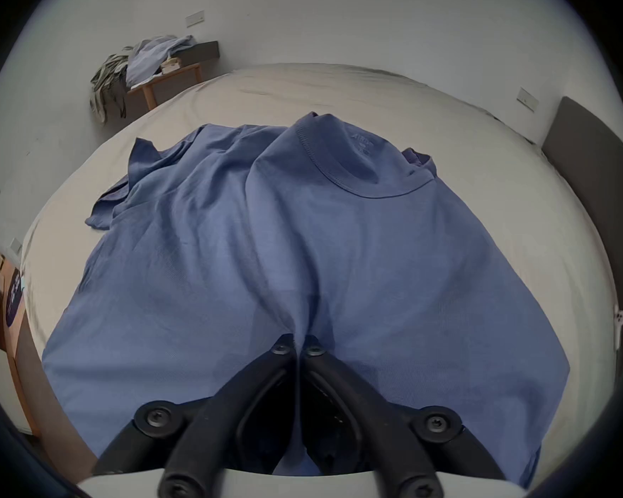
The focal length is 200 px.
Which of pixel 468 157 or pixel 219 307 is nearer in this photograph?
pixel 219 307

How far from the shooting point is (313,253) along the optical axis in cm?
14.0

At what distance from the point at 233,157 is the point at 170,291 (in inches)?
5.14

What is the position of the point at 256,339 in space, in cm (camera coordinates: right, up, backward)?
(-3.2, -5.4, -11.0)

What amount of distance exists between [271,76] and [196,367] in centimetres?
84.3

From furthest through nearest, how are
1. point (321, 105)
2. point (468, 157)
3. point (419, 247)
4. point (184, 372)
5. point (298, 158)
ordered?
point (321, 105) > point (468, 157) > point (298, 158) > point (419, 247) > point (184, 372)

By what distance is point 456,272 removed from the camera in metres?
0.132

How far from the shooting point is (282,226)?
5.50 inches

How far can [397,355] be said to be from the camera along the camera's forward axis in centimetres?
10.5

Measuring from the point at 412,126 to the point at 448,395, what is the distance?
1.300 feet

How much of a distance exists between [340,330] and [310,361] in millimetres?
42

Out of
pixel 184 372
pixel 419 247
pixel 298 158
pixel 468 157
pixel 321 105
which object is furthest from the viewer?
pixel 321 105

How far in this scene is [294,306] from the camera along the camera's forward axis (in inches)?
4.56

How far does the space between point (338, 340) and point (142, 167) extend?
0.280 metres

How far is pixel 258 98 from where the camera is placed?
35.8cm

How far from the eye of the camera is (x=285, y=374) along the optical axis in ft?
0.243

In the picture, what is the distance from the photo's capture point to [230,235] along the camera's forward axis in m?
0.141

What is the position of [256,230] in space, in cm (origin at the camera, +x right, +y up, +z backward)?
(-3.9, 1.3, -13.8)

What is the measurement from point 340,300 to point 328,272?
0.068ft

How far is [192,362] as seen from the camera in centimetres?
9.7

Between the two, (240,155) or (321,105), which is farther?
(321,105)

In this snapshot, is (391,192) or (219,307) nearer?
(219,307)

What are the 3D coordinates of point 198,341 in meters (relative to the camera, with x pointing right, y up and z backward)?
(-0.069, -0.058, -0.104)
